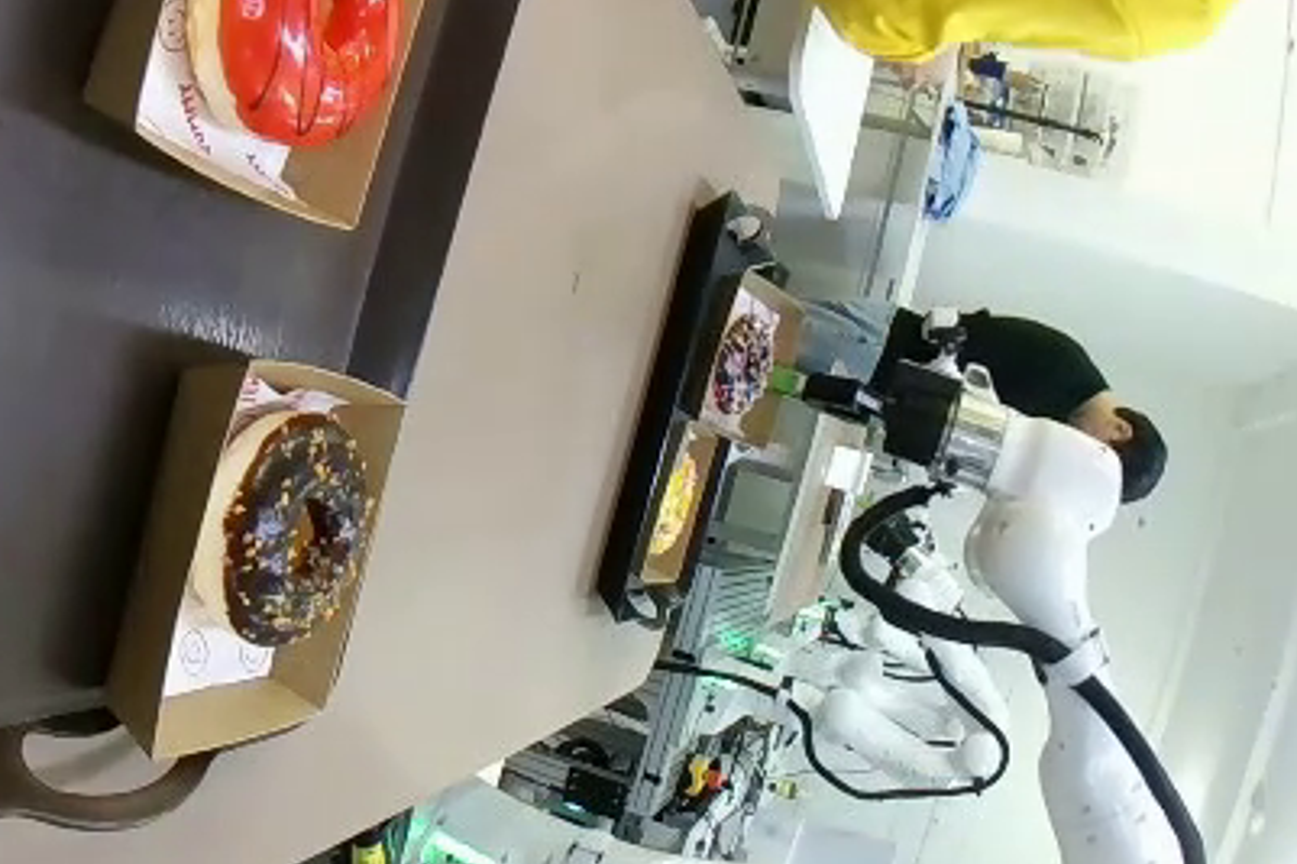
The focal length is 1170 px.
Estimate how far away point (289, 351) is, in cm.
46.1
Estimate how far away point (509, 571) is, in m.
0.777
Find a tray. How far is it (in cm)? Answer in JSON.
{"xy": [72, 266], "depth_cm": 33.3}
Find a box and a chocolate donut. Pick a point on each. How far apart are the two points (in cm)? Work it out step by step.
Box: pixel (253, 710), depth: about 46.8 cm
Chocolate donut: pixel (289, 542), depth: about 43.8 cm
Offset in the image plane: about 7.3 cm
Depth offset = 46.8 - 43.8 = 3.0 cm
Total distance = sqrt(offset in the image plane^2 + depth offset^2) = sqrt(7.3^2 + 3.0^2) = 7.9 cm
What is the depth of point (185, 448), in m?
0.385
